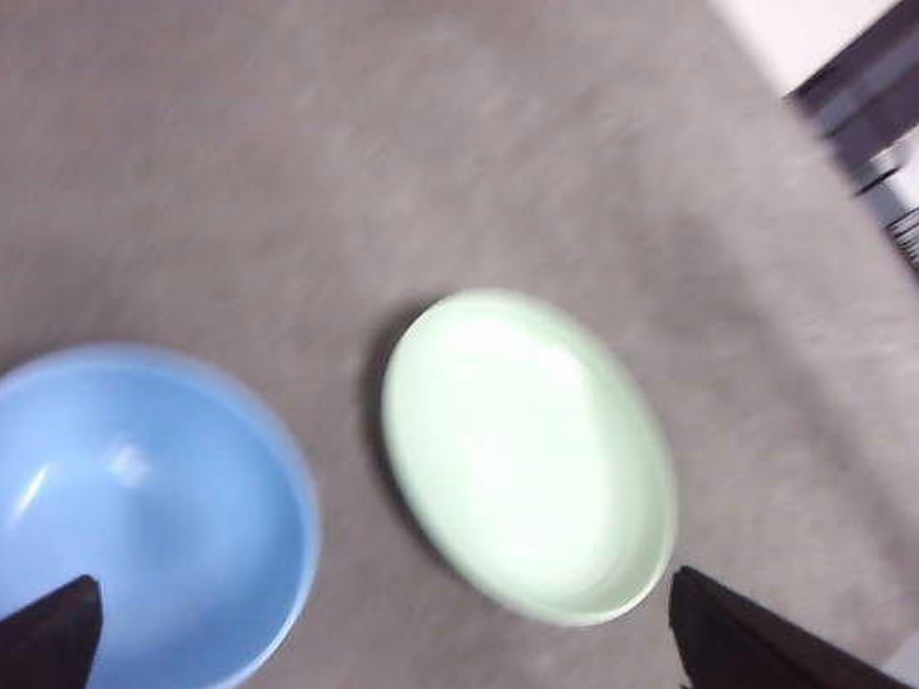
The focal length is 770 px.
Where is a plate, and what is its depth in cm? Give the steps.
Position in the image: (529, 448)
Edge pixels: (430, 305), (626, 611)
Size in pixels = √((626 - 430)² + (611 - 305)²) = 363 px
Physical size ≈ 20.0 cm
Depth = focal length × physical size / size in pixels = 770 × 20.0 / 363 = 42.4 cm
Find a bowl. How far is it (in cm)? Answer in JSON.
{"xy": [114, 528], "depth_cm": 33.0}
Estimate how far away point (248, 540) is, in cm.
32.8
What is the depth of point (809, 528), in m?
0.574
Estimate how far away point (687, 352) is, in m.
0.595
